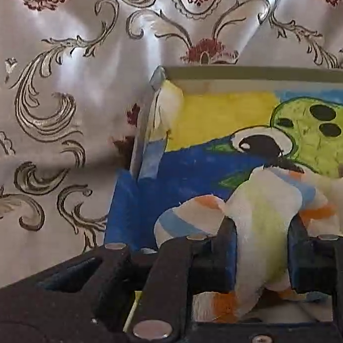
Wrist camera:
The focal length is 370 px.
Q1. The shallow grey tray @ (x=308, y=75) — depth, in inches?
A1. Around 13.0 in.

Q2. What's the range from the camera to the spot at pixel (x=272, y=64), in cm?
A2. 36.3 cm or so.

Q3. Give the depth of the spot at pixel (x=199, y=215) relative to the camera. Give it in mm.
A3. 149 mm or so.

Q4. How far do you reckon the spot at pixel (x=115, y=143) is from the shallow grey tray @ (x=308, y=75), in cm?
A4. Close to 19.2 cm.

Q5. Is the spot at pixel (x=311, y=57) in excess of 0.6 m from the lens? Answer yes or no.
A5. No

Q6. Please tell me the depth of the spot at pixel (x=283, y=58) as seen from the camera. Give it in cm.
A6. It's roughly 36.8 cm from the lens.

